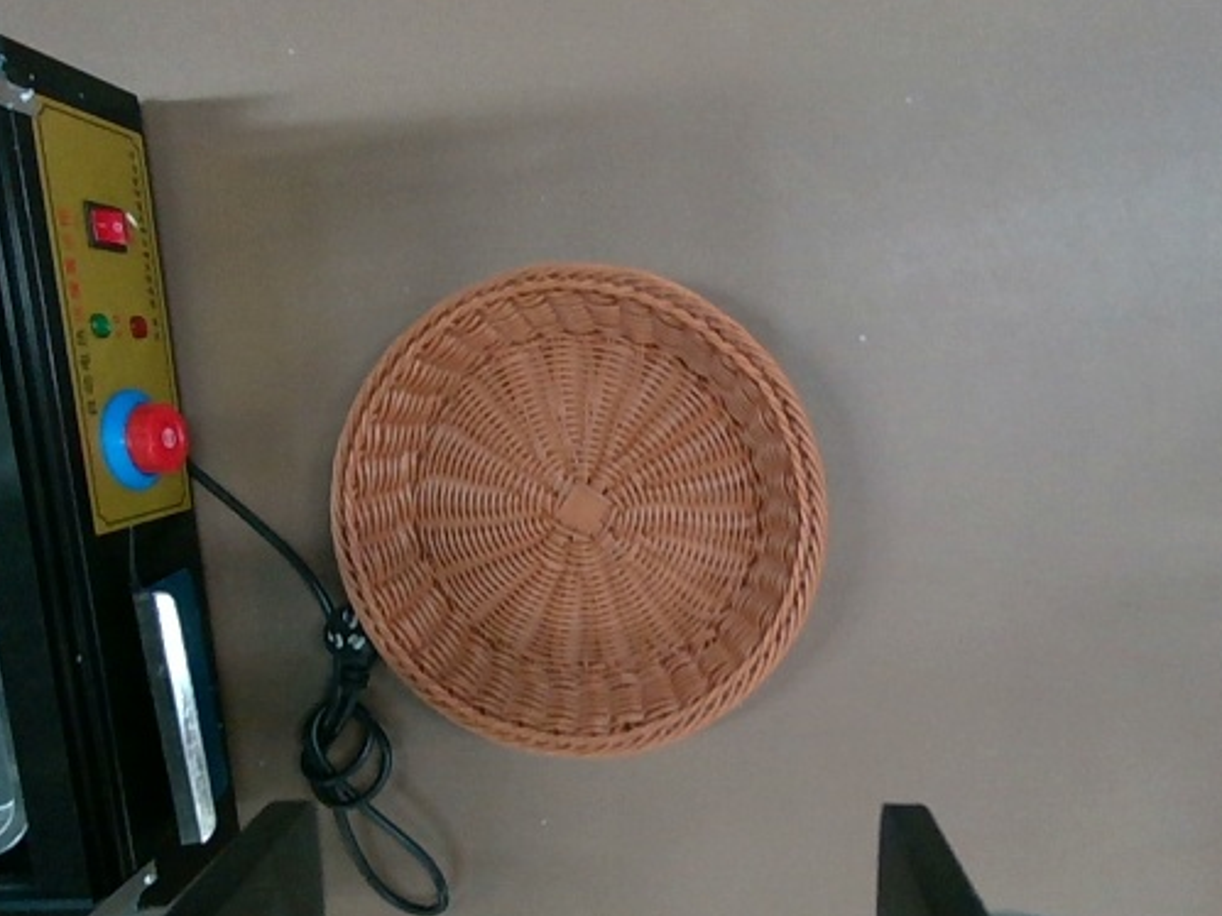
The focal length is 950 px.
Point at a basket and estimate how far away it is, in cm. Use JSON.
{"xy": [581, 508], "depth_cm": 59.4}
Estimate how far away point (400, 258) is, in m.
0.590
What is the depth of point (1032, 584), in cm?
60.6
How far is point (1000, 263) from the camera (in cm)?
57.4
